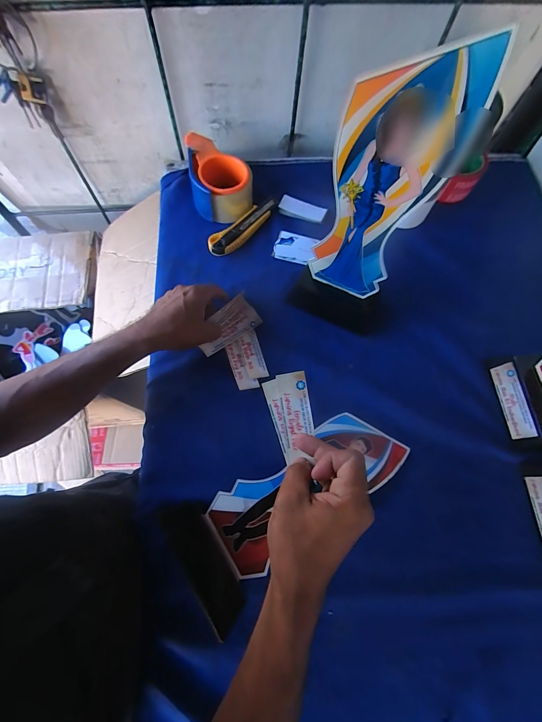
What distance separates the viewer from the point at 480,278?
1.640ft

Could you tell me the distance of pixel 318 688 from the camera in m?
0.290

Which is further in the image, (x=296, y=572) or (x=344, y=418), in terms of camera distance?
(x=344, y=418)

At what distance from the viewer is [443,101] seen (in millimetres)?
234

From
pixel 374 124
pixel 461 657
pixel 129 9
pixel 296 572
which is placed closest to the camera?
pixel 296 572

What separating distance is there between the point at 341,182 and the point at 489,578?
0.469 meters

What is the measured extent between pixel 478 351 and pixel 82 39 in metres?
0.732

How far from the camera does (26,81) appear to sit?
1.511 feet

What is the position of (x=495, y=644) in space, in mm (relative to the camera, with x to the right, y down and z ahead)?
(250, 320, 312)

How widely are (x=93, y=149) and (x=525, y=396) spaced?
2.718 feet

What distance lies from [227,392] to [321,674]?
1.106 ft

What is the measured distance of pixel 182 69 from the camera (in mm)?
488

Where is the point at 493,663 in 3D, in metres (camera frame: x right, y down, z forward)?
(0.244, 0.335, 0.305)

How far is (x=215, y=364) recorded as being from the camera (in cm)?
43.0

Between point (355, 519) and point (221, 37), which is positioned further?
point (221, 37)

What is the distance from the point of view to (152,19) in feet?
1.430

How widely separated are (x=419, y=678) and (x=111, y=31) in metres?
0.917

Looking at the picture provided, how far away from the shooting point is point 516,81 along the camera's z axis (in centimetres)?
54.1

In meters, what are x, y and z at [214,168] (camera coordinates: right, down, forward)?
(-0.093, -0.303, 0.497)

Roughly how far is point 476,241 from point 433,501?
1.430 ft

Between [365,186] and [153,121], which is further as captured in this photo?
[153,121]

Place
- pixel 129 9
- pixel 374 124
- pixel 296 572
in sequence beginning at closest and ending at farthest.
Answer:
pixel 296 572
pixel 374 124
pixel 129 9

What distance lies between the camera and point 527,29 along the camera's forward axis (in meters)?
0.485
